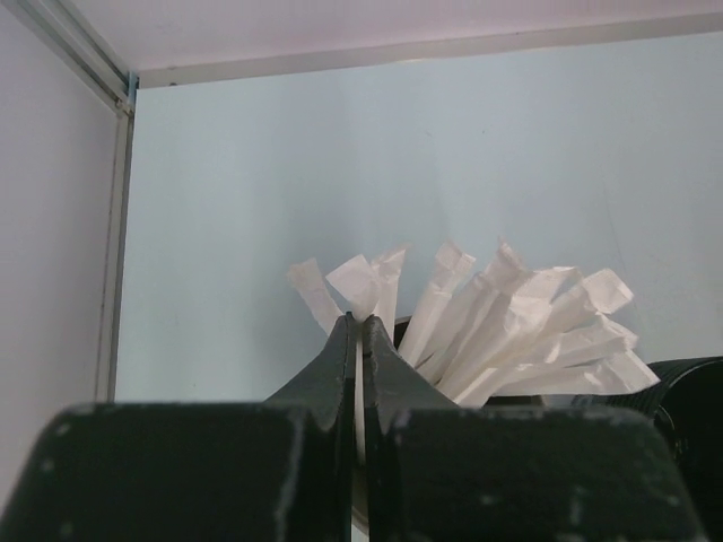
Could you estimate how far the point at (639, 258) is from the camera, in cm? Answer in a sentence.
The point at (639, 258) appears at a camera distance of 36.2cm.
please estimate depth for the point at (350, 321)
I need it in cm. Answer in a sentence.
The range from the camera to the point at (350, 321) is 13.7cm.
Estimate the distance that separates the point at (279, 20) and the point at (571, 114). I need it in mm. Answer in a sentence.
As the crow flies, the point at (279, 20) to the point at (571, 114) is 281mm.
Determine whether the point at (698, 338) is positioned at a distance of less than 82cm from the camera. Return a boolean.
true
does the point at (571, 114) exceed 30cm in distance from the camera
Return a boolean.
true
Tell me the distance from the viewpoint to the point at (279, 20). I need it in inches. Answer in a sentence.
The point at (279, 20) appears at a camera distance of 15.9in.
